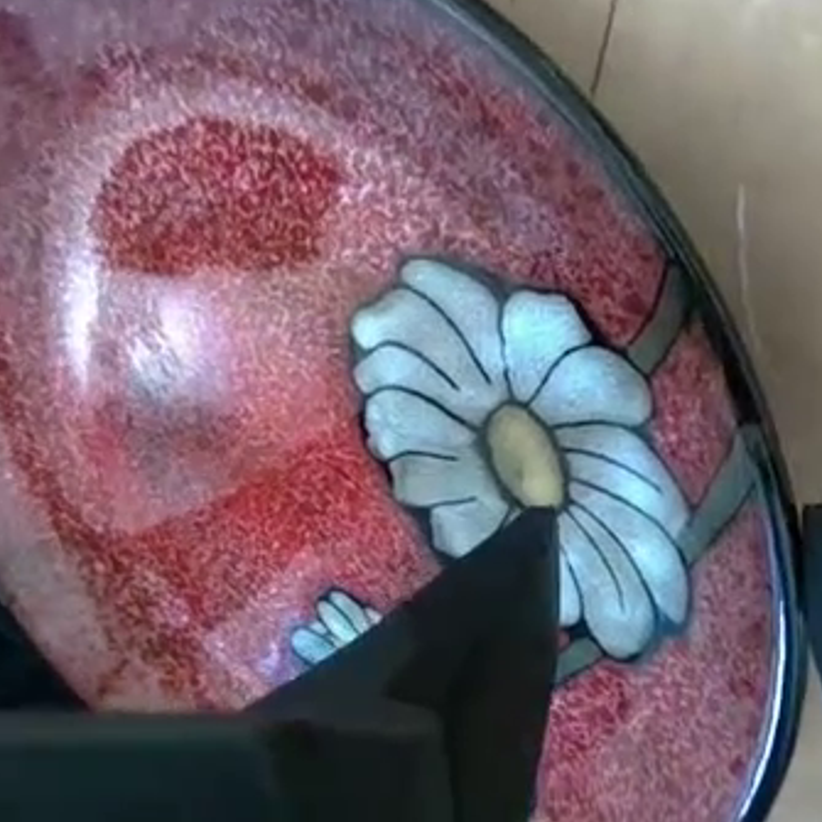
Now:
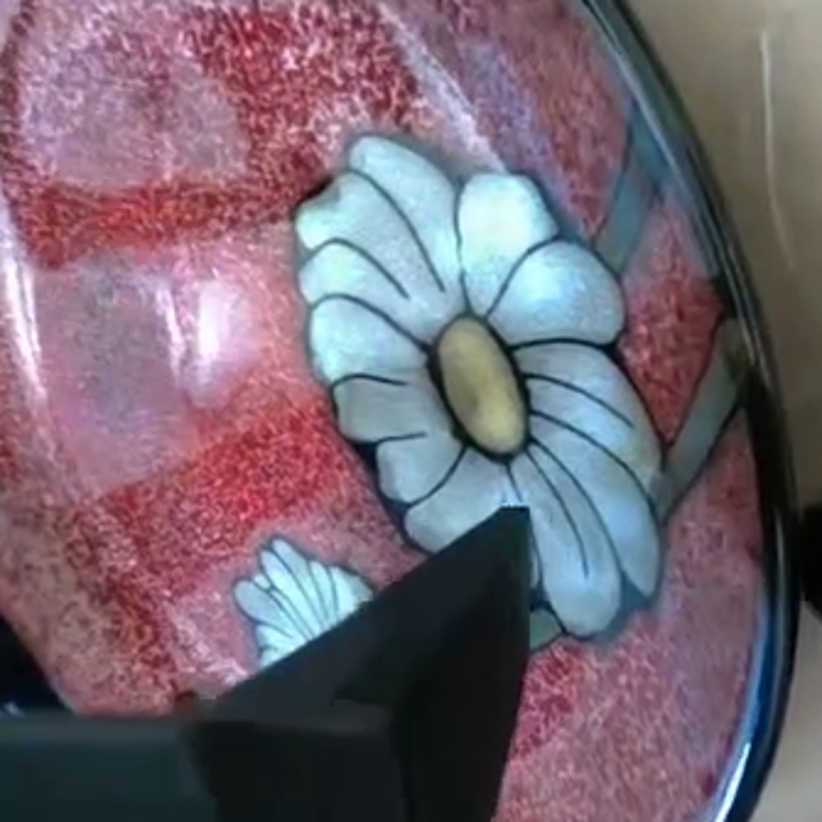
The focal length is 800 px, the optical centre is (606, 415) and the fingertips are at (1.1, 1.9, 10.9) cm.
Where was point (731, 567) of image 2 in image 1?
[753, 601]
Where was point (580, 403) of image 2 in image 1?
[613, 472]
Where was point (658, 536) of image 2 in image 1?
[687, 576]
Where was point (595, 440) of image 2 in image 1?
[628, 501]
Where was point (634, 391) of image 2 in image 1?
[662, 464]
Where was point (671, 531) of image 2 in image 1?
[697, 573]
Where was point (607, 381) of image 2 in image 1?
[637, 455]
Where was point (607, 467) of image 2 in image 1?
[639, 522]
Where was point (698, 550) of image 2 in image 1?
[722, 588]
